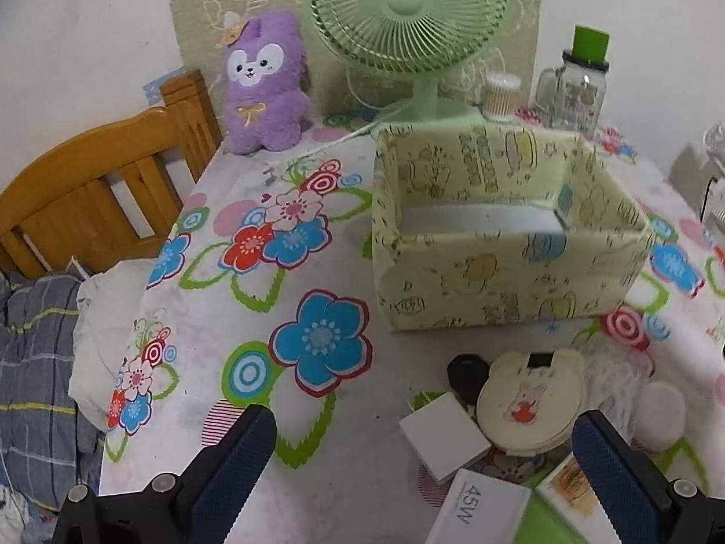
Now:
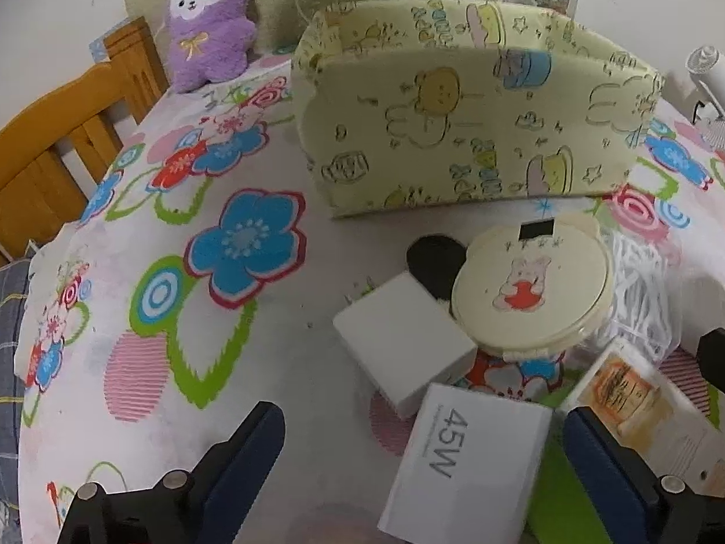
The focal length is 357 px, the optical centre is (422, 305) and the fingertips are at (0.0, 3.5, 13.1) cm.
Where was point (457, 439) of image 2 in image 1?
[474, 502]
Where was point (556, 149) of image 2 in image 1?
[563, 294]
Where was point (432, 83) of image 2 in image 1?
[477, 263]
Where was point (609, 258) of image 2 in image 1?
[584, 390]
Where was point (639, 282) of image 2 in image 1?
[610, 398]
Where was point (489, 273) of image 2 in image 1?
[503, 391]
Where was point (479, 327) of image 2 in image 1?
[492, 431]
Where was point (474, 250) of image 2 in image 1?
[495, 370]
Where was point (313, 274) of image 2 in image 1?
[378, 376]
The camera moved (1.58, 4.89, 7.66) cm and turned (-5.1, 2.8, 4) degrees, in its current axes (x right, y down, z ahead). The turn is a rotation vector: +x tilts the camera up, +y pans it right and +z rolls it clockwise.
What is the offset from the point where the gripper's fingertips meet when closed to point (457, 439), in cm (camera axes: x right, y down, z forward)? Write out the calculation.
In image 1: (474, 502)
Lens distortion: too large to triangulate
Depth by eye ≈ 11.0 cm
Right of the camera ≈ 1.1 cm
Down from the camera ≈ 4.4 cm
From the fingertips = (right, down, depth) - fingertips = (1.1, 4.4, 11.0) - (0.0, 3.5, 13.1) = (1.1, 0.9, -2.1) cm
Between the fingers? yes
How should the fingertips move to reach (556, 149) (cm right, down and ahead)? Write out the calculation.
In image 1: (563, 294)
Lens distortion: too large to triangulate
Depth by eye ≈ 17.3 cm
Right of the camera ≈ 7.4 cm
Down from the camera ≈ -8.6 cm
From the fingertips = (right, down, depth) - fingertips = (7.4, -8.6, 17.3) - (0.0, 3.5, 13.1) = (7.4, -12.1, 4.2) cm
Between the fingers? no
